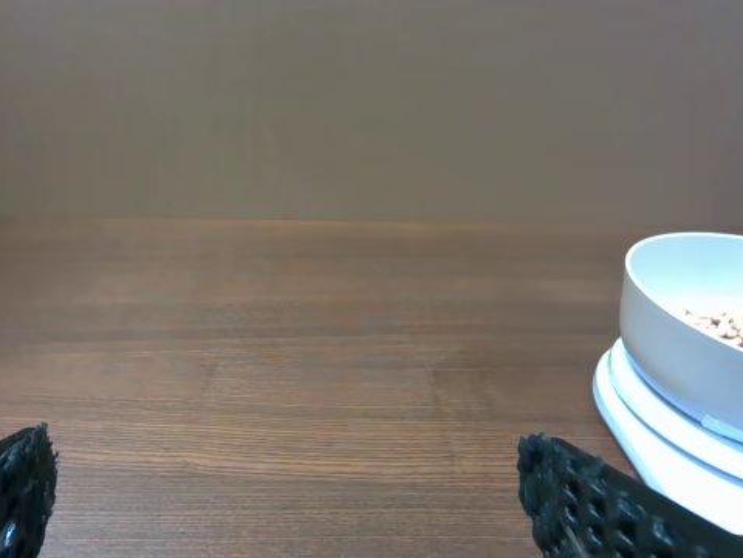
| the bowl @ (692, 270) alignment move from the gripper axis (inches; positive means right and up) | [10.8, -3.0] |
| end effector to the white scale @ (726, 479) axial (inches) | 4.7 |
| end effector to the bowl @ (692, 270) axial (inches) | 9.7 |
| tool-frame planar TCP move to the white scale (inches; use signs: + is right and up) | [8.9, -5.5] |
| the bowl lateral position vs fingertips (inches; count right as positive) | 10.8 |
